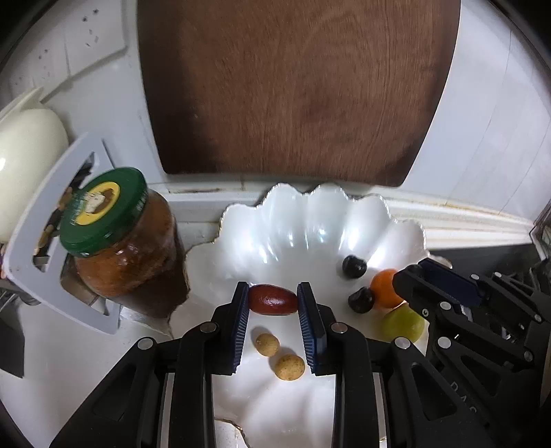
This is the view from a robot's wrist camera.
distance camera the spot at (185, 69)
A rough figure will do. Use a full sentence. From the lens, the spot at (185, 69) is about 117 millimetres away.
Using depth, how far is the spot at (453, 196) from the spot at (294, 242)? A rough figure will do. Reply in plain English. Straight-line distance, the spot at (453, 196) to the spot at (294, 242): 295 millimetres.
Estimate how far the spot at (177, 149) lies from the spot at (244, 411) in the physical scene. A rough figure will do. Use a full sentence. Measured point to point, the spot at (244, 411) and the spot at (177, 149) are 248 millimetres apart.
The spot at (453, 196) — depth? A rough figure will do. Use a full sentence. The image puts the spot at (453, 196) at a depth of 262 millimetres.
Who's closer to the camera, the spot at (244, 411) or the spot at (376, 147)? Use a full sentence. Of the two, the spot at (244, 411) and the spot at (376, 147), the one nearest the camera is the spot at (244, 411).
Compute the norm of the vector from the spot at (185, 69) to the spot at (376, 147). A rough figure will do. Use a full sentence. The spot at (376, 147) lies at a distance from the spot at (185, 69) of about 182 millimetres.
